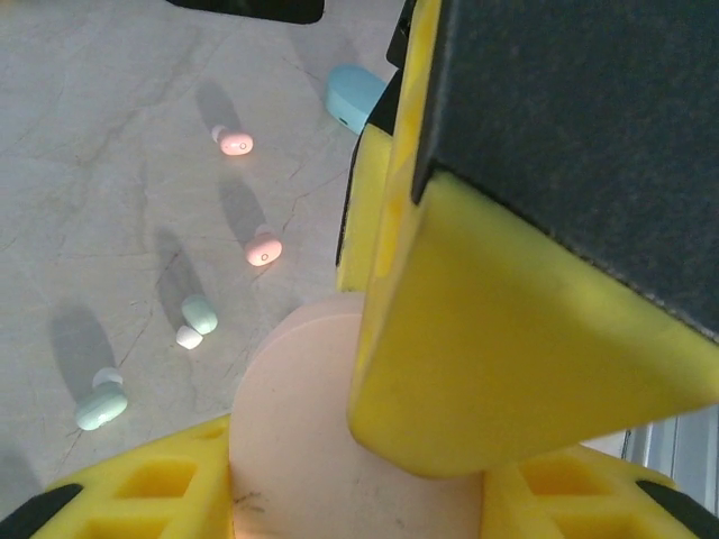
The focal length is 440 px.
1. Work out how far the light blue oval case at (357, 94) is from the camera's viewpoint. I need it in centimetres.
30.9 centimetres
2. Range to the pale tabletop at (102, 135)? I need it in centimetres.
27.2 centimetres
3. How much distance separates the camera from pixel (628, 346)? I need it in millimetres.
37 millimetres
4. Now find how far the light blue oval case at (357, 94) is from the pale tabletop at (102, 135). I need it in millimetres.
168 millimetres
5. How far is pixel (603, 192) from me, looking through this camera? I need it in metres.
0.036 metres
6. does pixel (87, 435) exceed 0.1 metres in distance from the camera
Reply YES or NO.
YES
